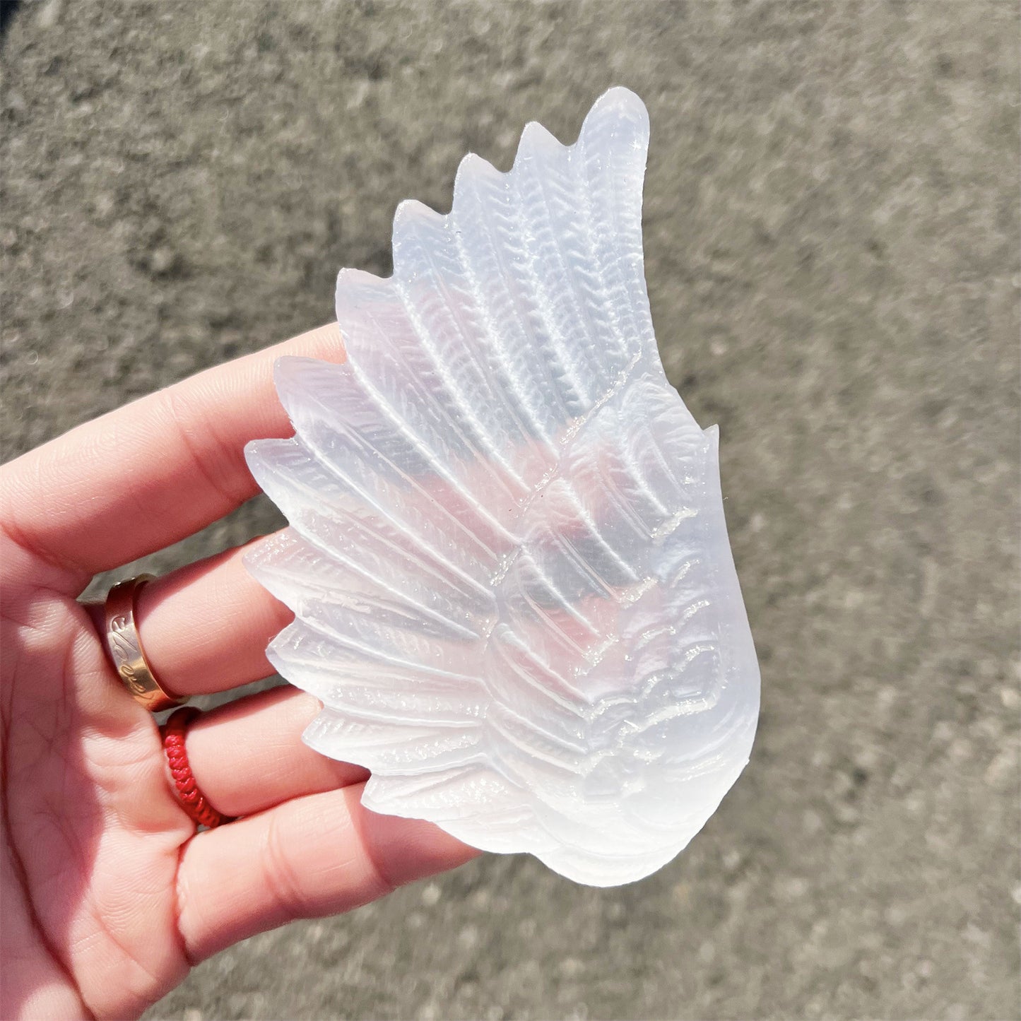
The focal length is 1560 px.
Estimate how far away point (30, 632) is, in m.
0.233
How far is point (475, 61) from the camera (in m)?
0.274
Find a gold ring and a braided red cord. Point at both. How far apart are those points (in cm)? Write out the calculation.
Gold ring: at (132, 647), depth ≈ 24.0 cm
Braided red cord: at (185, 771), depth ≈ 24.1 cm
Gap across the image ≈ 2.1 cm
Depth gap = 24.1 − 24.0 = 0.1 cm
Straight-line distance = √(gap across the image² + depth gap²) = √(2.1² + 0.1²) = 2.1 cm
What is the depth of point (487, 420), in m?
0.215
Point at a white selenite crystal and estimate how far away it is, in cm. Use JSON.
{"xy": [516, 524], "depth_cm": 21.4}
